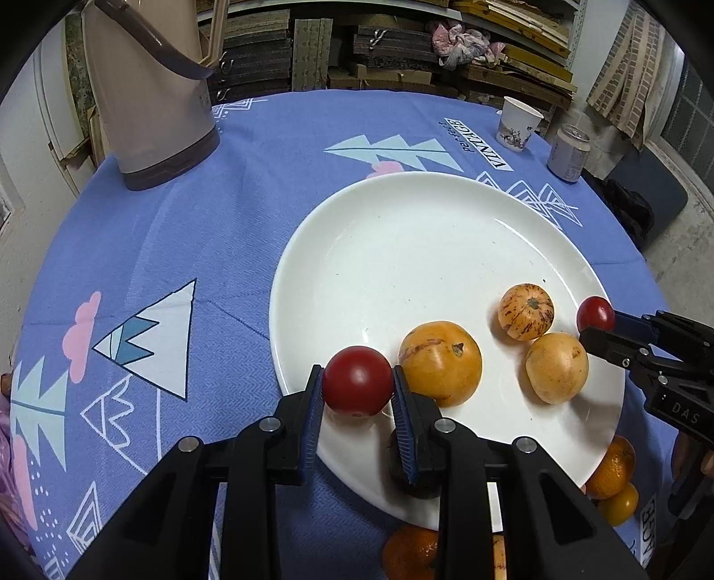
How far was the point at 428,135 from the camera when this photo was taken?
0.335 meters

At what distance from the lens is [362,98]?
1.324 feet

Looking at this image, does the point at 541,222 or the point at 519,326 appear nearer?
the point at 519,326

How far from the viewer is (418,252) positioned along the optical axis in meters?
0.198

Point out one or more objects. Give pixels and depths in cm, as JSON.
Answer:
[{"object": "big round white plate", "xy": [400, 250], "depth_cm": 19.8}]

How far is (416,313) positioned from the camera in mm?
172

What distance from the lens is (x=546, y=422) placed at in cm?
13.7

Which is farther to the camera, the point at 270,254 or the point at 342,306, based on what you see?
the point at 270,254

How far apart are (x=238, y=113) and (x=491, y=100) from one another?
49.11 inches

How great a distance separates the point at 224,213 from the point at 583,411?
33.5cm

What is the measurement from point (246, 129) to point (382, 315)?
0.348m

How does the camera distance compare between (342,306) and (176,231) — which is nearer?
(342,306)

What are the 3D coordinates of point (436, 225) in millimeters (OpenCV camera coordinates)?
(64, -64, 213)

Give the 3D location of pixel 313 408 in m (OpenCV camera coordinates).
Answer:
(-0.016, 0.036, 0.091)

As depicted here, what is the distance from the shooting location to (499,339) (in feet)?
0.546

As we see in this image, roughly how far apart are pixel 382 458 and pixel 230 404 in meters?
0.091

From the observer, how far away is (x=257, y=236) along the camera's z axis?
0.677ft

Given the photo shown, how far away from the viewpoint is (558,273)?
0.196m
